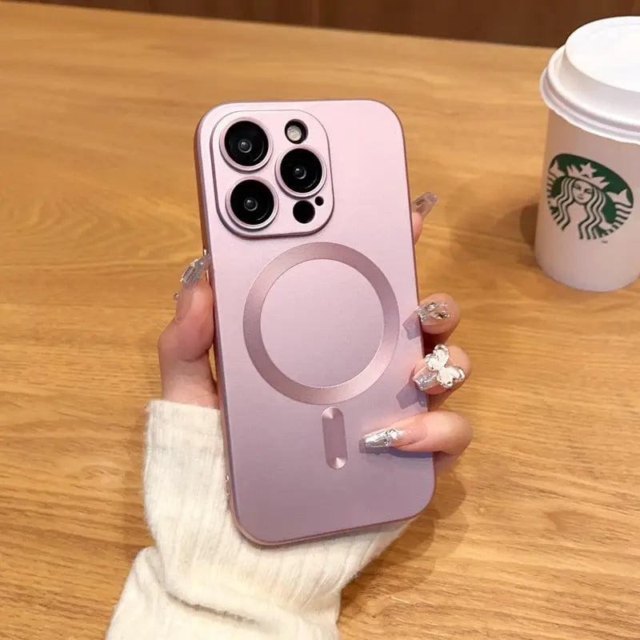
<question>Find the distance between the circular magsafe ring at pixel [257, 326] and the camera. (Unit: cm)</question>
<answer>37.4 centimetres.</answer>
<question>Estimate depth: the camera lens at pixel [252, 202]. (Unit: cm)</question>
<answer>37.9 centimetres.</answer>
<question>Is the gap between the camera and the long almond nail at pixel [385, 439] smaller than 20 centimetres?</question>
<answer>No.</answer>
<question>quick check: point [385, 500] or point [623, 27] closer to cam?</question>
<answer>Point [385, 500].</answer>
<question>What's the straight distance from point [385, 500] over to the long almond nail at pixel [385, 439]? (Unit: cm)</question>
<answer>2.1 centimetres.</answer>
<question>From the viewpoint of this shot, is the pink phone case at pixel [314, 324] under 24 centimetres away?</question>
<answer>No.</answer>
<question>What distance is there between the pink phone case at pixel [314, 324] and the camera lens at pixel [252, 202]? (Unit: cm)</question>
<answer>4.6 centimetres.</answer>
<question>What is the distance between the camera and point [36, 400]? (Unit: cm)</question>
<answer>43.4 centimetres.</answer>
